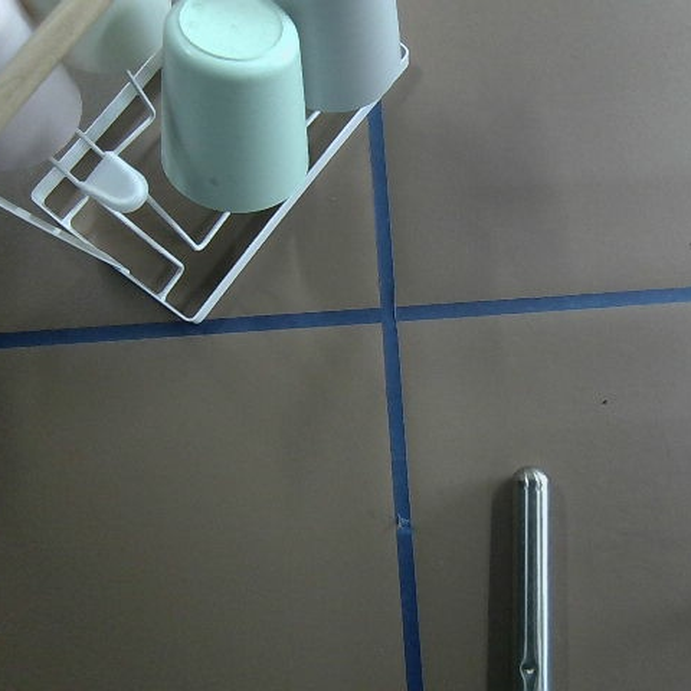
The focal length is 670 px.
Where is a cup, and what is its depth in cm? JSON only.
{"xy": [233, 100], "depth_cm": 29.0}
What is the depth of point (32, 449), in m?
0.414
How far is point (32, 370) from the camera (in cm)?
41.9
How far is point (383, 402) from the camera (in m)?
0.427
